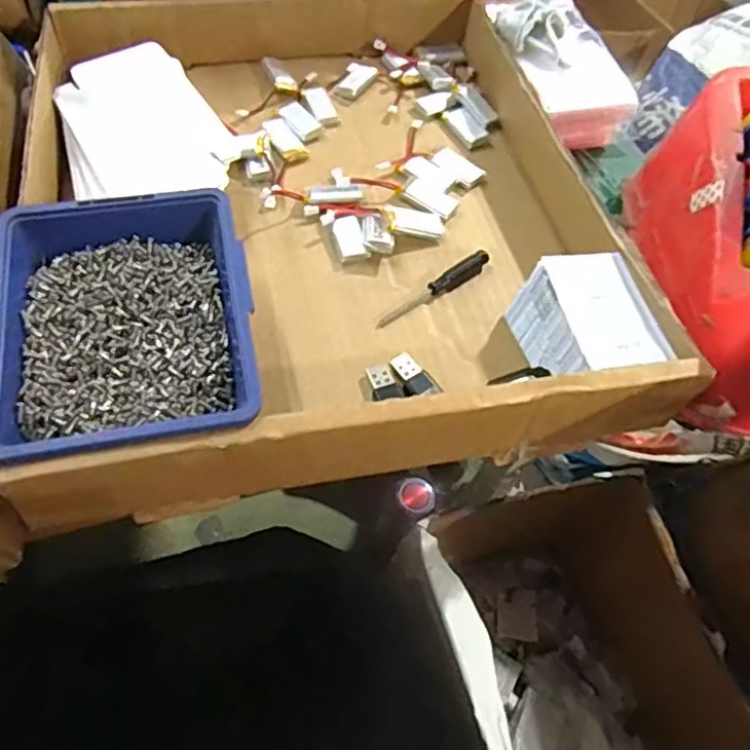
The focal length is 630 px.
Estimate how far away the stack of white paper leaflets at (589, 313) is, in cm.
36.1
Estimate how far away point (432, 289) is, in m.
0.393
